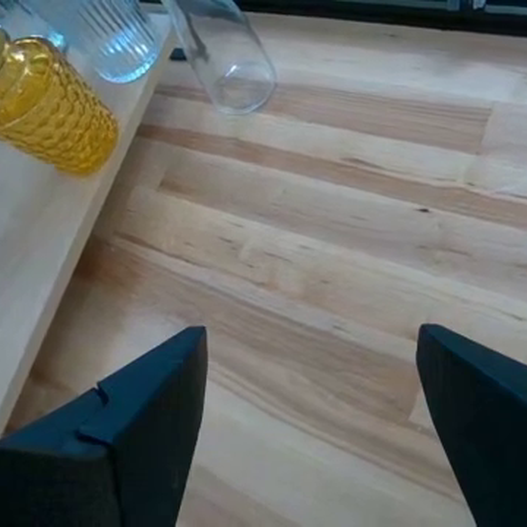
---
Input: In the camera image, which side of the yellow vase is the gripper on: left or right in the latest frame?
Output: Right
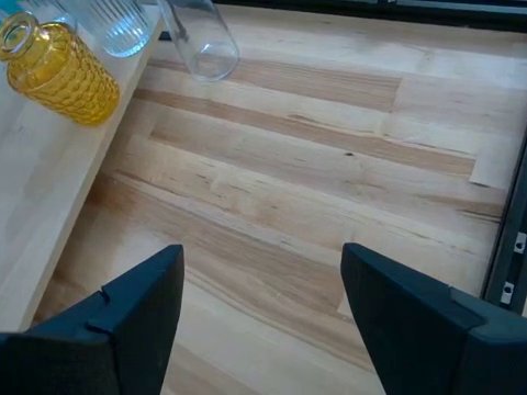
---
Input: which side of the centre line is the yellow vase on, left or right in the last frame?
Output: Left
